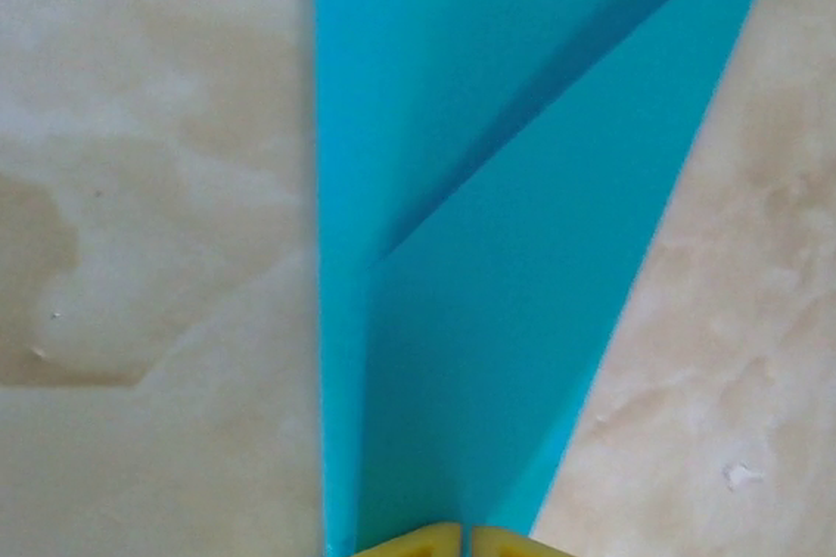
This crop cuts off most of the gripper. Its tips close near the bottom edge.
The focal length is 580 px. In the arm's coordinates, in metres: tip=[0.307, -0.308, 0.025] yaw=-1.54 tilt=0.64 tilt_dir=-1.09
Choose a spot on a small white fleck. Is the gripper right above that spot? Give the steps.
Small white fleck: at (739, 476)
Spot straight below the gripper: (442, 533)
Offset right in the image ≈ 0.086 m
Offset up in the image ≈ -0.010 m (measured parallel to the ground, though from here the point appears above the landing spot)
Image right, in the arm's axes = (cos(yaw), sin(yaw)) = (cos(-1.54), sin(-1.54)) = (0.031, -1.000)
Image up, in the arm's axes = (-sin(yaw), cos(yaw)) = (1.000, 0.031)
Move = offset right * image right + offset up * image up = 0.086 * (0.031, -1.000) + (-0.010) * (1.000, 0.031) = (-0.007, -0.086) m
New position = tip + move = (0.307, -0.308) + (-0.007, -0.086) = (0.300, -0.394) m
Length of the move = sqrt((-0.007)^2 + (-0.086)^2) = 0.086 m
Lined up (within 0.02 m)? 0.086 >= 0.02, so no
